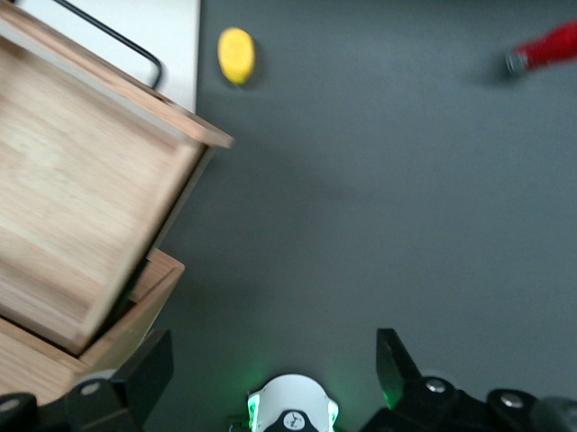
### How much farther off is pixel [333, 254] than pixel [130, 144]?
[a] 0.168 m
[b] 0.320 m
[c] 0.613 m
b

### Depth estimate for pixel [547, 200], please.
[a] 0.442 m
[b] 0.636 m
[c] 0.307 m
b

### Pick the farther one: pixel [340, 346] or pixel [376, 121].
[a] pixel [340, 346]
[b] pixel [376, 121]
a

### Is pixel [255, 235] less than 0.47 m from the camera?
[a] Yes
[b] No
b

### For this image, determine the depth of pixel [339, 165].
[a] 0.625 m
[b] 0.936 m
a

